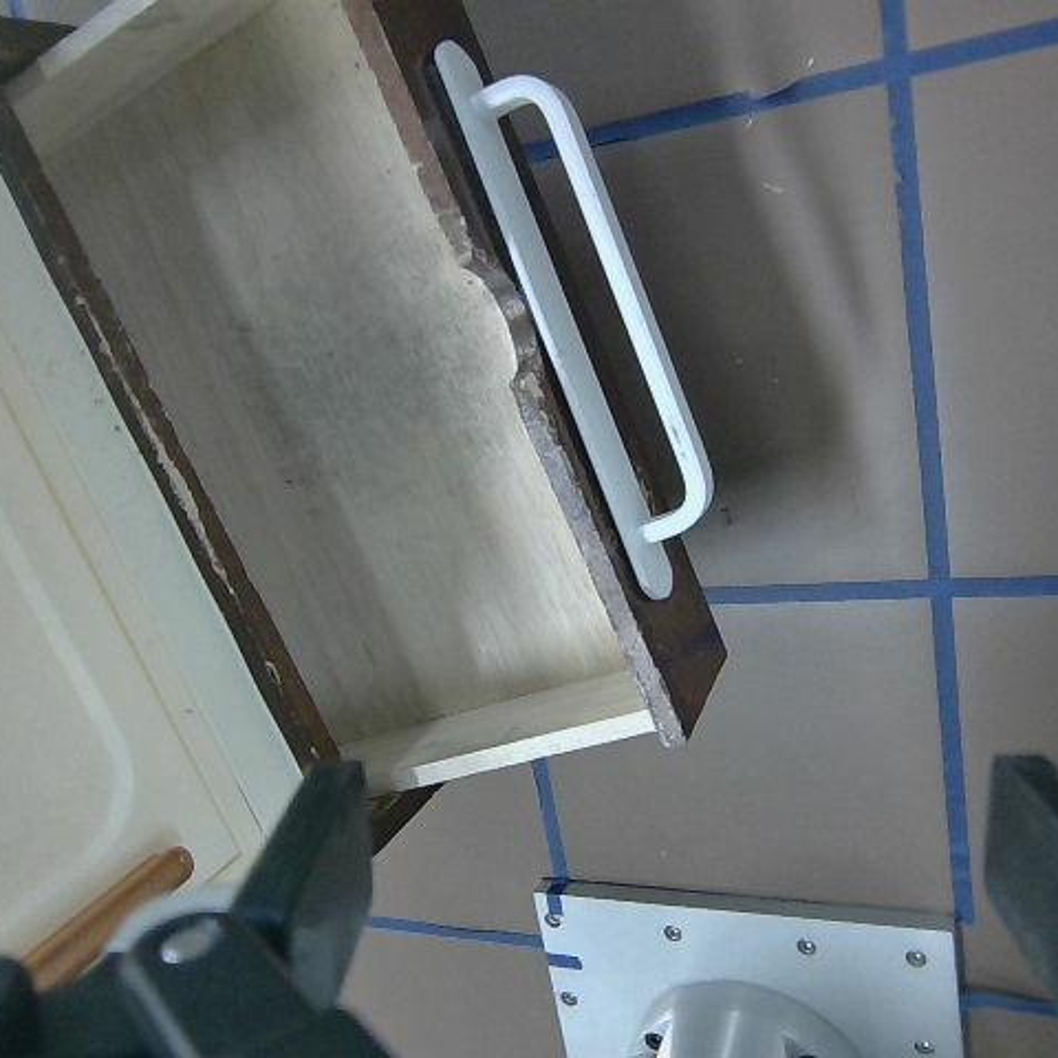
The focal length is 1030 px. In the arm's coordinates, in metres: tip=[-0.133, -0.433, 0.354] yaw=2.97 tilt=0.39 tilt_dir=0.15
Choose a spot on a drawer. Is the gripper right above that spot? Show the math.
Drawer: at (243, 177)
Going straight down, the gripper lands at: (927, 373)
Offset right in the picture ≈ -0.258 m
Offset up in the picture ≈ 0.091 m
Picture right, in the arm's axes = (cos(yaw), sin(yaw)) = (cos(2.97), sin(2.97)) = (-0.985, 0.171)
Picture up, in the arm's axes = (-sin(yaw), cos(yaw)) = (-0.171, -0.985)
Move = offset right × picture right + offset up × picture up = -0.258 × (-0.985, 0.171) + 0.091 × (-0.171, -0.985) = (0.239, -0.134) m
New position = tip + move = (-0.133, -0.433) + (0.239, -0.134) = (0.106, -0.567) m
Length of the move = √(0.239² + (-0.134)²) = 0.274 m
Lined up (within 0.02 m)? 0.274 ≥ 0.02, so no
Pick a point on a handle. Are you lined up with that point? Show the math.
Handle: at (479, 104)
Going straight down, the gripper lands at: (927, 373)
Offset right in the picture ≈ -0.135 m
Offset up in the picture ≈ 0.112 m
Picture right, in the arm's axes = (cos(yaw), sin(yaw)) = (cos(2.97), sin(2.97)) = (-0.985, 0.171)
Picture up, in the arm's axes = (-sin(yaw), cos(yaw)) = (-0.171, -0.985)
Move = offset right × picture right + offset up × picture up = -0.135 × (-0.985, 0.171) + 0.112 × (-0.171, -0.985) = (0.114, -0.133) m
New position = tip + move = (-0.133, -0.433) + (0.114, -0.133) = (-0.019, -0.566) m
Length of the move = √(0.114² + (-0.133)²) = 0.175 m
Lined up (within 0.02 m)? 0.175 ≥ 0.02, so no
